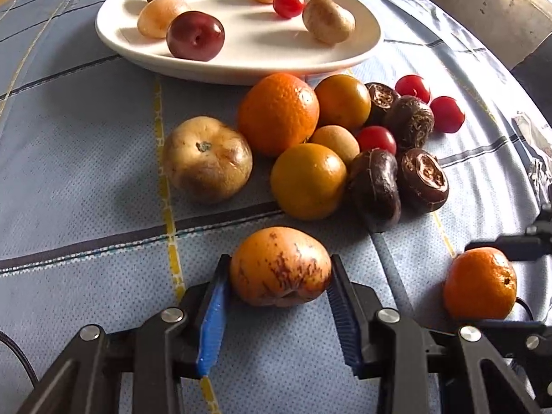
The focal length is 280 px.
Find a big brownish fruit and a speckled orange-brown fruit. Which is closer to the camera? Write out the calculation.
Big brownish fruit: at (207, 159), depth ≈ 12.1 cm
Speckled orange-brown fruit: at (280, 273), depth ≈ 9.6 cm
Depths: 9.6 < 12.1
Closer: speckled orange-brown fruit
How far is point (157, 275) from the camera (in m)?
0.120
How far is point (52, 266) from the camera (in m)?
0.108
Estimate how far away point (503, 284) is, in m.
0.103
